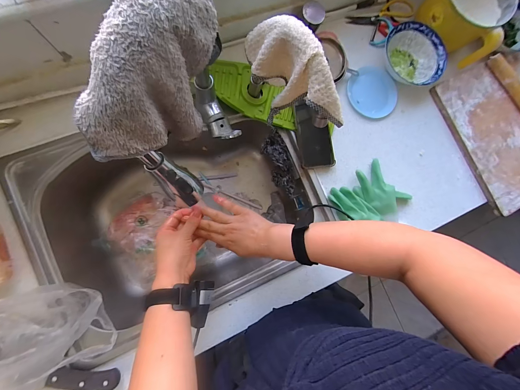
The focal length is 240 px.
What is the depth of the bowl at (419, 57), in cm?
56.9
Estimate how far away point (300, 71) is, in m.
0.324
